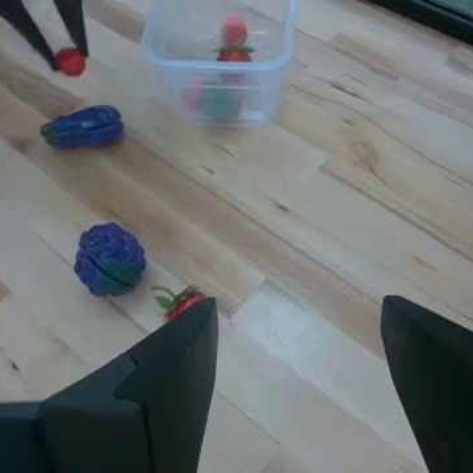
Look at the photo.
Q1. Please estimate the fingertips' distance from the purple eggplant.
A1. 34.0 cm.

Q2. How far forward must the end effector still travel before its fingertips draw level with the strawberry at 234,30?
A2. 41.4 cm.

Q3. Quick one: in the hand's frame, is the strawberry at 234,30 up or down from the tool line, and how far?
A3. 10.5 cm up.

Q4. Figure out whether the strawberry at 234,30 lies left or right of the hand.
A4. Left.

